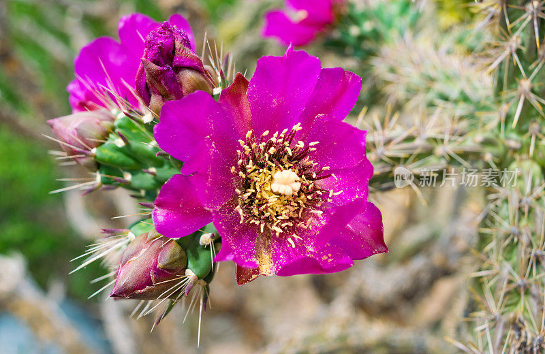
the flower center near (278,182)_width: 0.026 m
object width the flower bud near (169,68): 0.019 m
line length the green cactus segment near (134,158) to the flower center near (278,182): 0.051 m
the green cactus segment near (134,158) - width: 0.022 m
